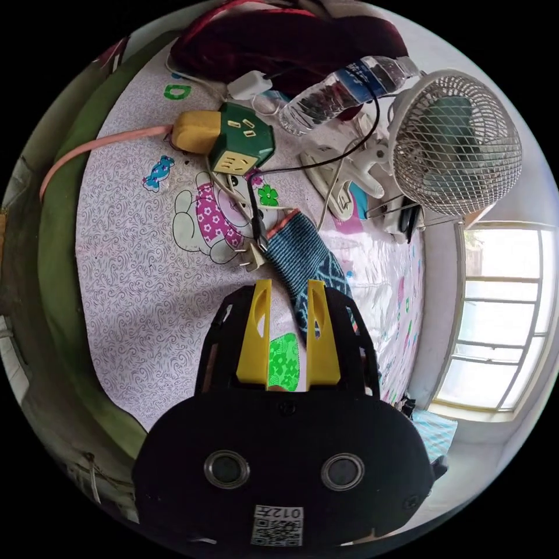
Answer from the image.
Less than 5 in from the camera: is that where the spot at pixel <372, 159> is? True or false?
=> False.
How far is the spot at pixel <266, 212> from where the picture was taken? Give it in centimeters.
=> Approximately 22.6 cm.
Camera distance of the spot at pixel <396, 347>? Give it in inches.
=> Approximately 32.0 in.
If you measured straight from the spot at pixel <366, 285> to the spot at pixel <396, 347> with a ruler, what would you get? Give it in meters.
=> Approximately 0.708 m.
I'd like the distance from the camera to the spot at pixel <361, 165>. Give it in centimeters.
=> Approximately 23.9 cm.
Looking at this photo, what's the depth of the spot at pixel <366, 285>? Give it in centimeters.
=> Approximately 42.9 cm.
